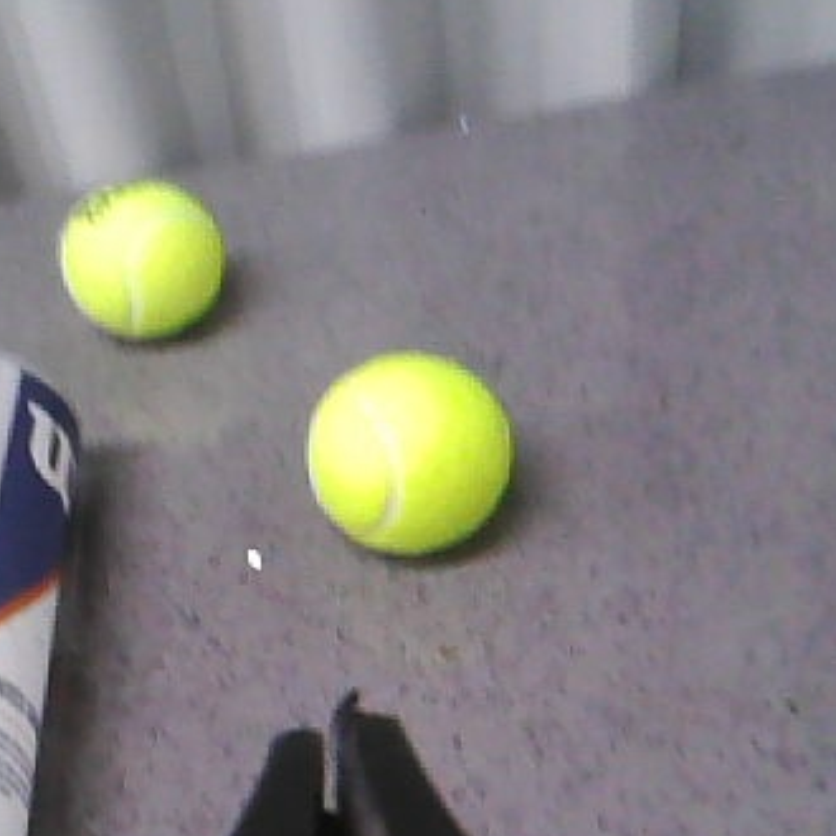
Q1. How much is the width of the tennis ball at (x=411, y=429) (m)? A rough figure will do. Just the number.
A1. 0.07

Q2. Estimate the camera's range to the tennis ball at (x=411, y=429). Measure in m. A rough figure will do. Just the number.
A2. 0.39

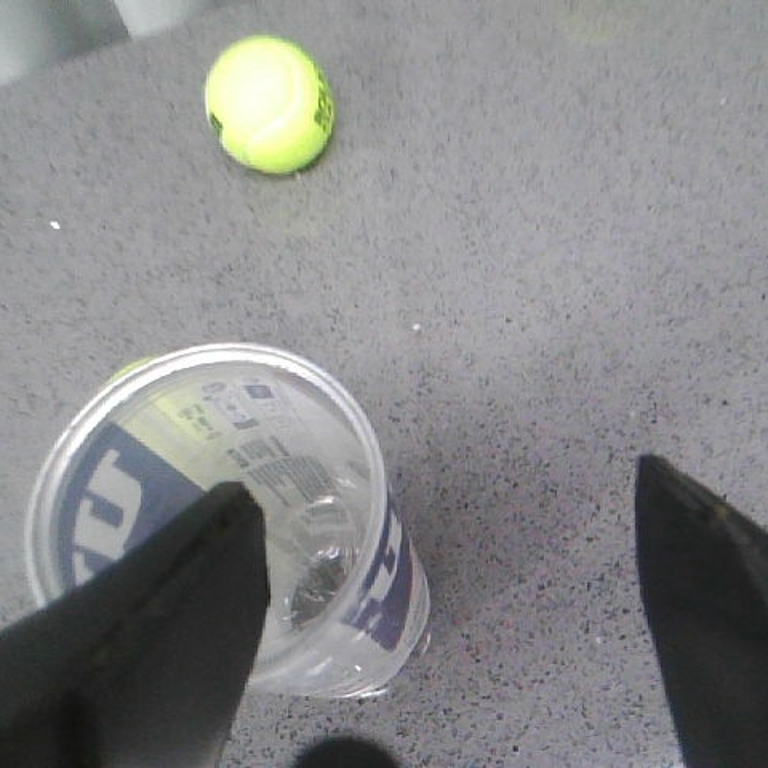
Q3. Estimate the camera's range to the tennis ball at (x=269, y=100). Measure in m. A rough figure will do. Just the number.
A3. 0.41

